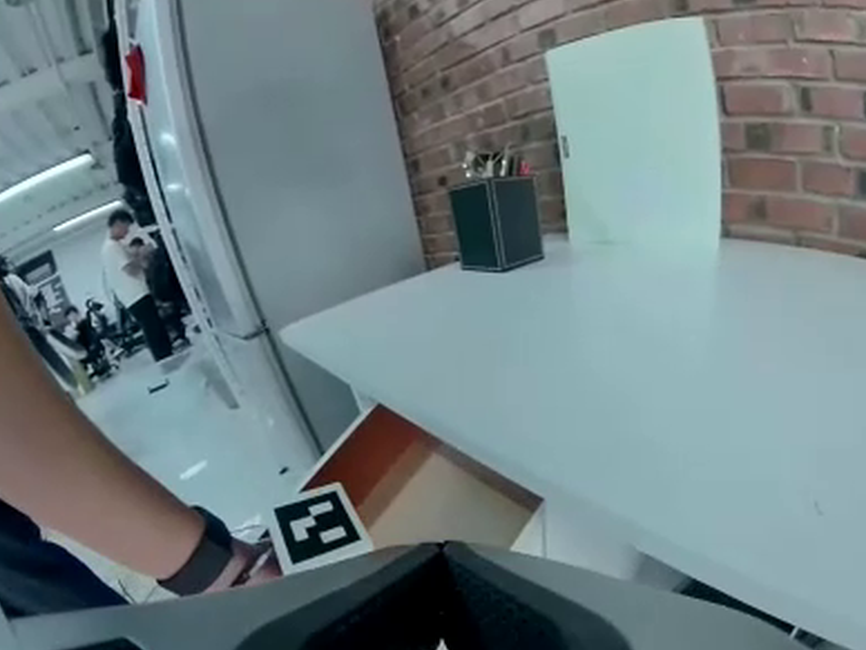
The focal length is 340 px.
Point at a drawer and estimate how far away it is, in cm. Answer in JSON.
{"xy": [416, 483], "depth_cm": 45.1}
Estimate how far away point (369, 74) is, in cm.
66.4
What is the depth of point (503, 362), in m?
0.233
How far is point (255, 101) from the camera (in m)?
0.514
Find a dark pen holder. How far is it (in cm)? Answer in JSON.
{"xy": [501, 220], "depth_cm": 38.8}
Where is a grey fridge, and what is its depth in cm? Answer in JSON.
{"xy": [268, 184], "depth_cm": 59.0}
